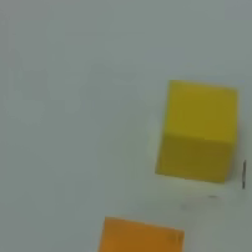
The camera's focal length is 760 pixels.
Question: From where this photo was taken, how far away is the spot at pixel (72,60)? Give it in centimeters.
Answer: 49.0 centimeters

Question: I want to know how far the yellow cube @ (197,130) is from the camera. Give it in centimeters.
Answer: 41.0 centimeters

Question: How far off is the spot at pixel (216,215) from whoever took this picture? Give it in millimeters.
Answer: 423 millimeters

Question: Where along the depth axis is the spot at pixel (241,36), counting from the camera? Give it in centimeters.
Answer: 52.2 centimeters

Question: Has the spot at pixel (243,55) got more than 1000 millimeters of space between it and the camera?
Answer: no

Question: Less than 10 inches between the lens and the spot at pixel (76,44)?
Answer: no

